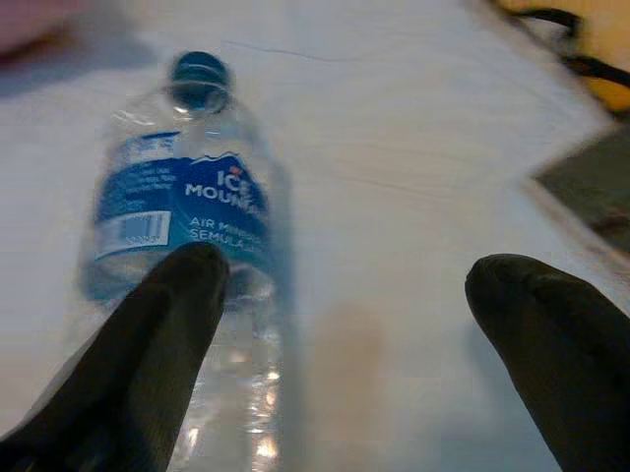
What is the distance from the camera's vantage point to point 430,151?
0.20m

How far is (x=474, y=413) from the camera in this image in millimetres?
127

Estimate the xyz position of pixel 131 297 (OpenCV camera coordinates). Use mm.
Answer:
(-33, 11, 73)

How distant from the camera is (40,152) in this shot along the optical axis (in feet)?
0.67

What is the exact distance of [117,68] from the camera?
24.0 cm

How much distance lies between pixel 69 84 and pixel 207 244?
0.19 metres

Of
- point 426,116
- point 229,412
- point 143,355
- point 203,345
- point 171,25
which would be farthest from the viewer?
point 171,25

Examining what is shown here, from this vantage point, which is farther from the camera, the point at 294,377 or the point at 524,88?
the point at 524,88

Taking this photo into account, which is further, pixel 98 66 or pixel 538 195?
pixel 98 66

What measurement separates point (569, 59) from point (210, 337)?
235 millimetres

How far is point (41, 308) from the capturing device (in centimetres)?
15.9

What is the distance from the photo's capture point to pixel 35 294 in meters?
0.16

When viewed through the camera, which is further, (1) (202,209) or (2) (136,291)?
(1) (202,209)

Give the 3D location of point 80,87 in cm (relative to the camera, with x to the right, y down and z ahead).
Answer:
(-13.6, -8.6, 23.1)

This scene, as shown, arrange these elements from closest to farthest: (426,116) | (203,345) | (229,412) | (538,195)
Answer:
(203,345)
(229,412)
(538,195)
(426,116)

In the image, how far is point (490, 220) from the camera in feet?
0.55

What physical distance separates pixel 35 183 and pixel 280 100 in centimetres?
12.9

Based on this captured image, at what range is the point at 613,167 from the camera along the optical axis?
0.16m

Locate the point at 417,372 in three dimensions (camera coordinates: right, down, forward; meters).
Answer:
(0.035, 0.047, 0.137)

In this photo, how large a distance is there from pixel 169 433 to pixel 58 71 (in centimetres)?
24.9

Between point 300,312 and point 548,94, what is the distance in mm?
172

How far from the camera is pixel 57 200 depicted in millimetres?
188
